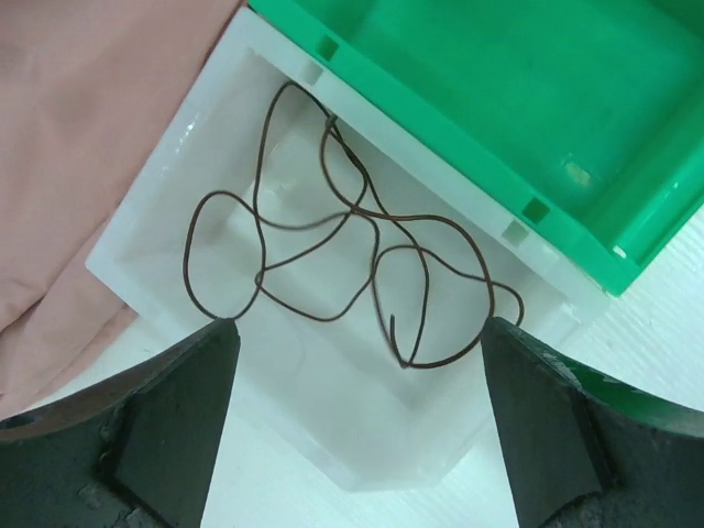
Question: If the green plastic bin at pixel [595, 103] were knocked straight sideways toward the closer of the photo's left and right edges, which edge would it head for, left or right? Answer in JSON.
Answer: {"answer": "right"}

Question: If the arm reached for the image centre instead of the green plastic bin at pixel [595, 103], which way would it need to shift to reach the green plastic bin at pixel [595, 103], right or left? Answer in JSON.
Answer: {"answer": "right"}

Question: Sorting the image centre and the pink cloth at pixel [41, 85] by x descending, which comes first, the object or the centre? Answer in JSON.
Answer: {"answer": "the centre"}

